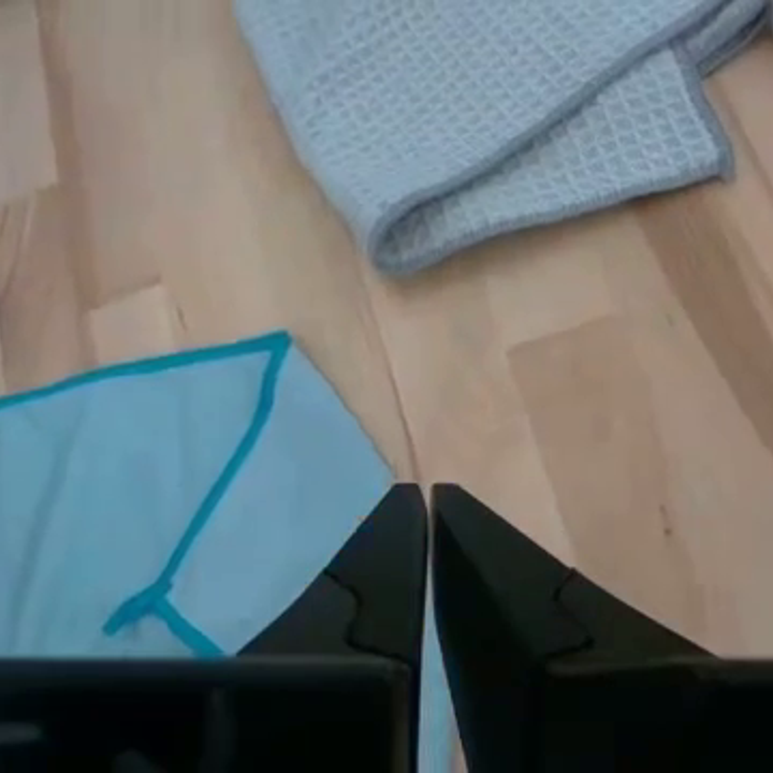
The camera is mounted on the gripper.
> To reach the light blue towel @ column 74, row 516, how far do I go left or right, up or down, forward or back, in centimeters?
14.1 cm to the left, then 10.6 cm down, then 17.3 cm forward
